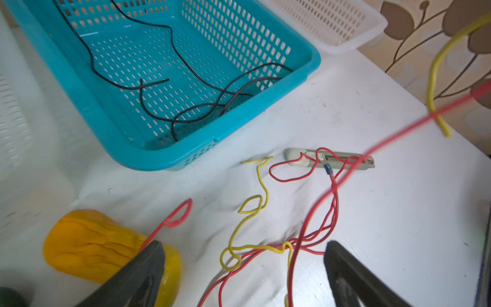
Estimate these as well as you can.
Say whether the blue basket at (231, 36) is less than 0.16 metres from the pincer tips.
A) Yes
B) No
B
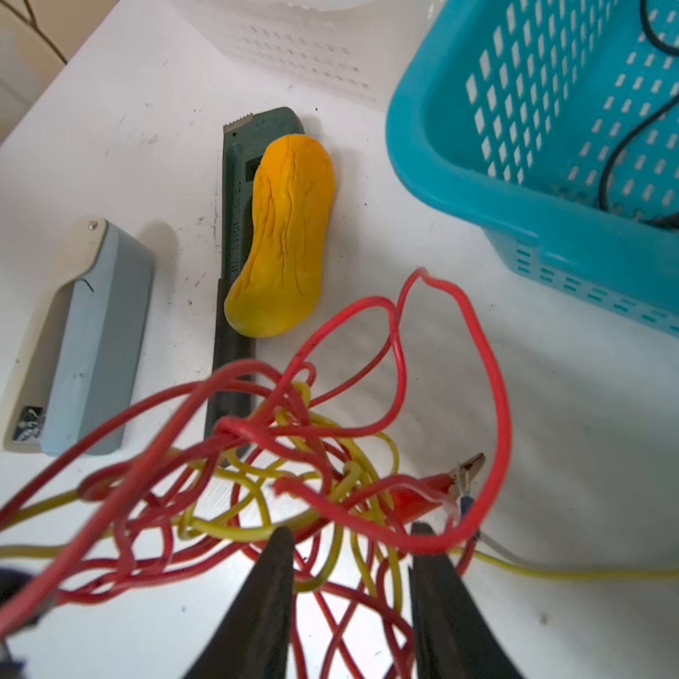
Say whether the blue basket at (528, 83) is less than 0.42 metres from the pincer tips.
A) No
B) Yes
B
